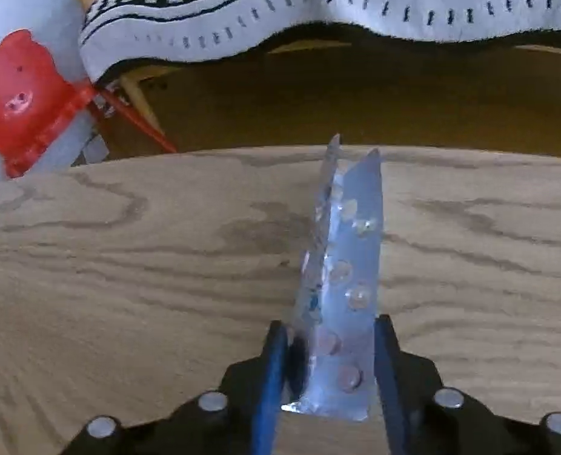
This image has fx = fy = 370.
Input: how far is it point (272, 287) to point (111, 227)
Report lengths in mm. A rough figure will do.
Output: 125
Input: distance camera point (215, 162)
Report lengths in mm. A rough figure will do.
Output: 220
Input: closer to camera: point (158, 397) or point (535, 29)?
Output: point (158, 397)
Input: Distance of point (215, 162) relative to point (52, 271)? Report lengths in mm. A rough figure will do.
Output: 138
Input: Work out how far point (68, 138) is from the camera's viewpoint. Report lengths in mm. A rough figure will do.
Output: 1193
Input: Point (272, 287) is how far from the camera? Report lengths in mm. A rough figure will do.
Output: 159
Input: How much distance separates the camera from point (52, 271)? Report lengths in mm. A rough figure will do.
Output: 222
Input: Between point (68, 138) and point (535, 29), what's the distance? Report lengths in mm. A rough figure will do.
Output: 1408
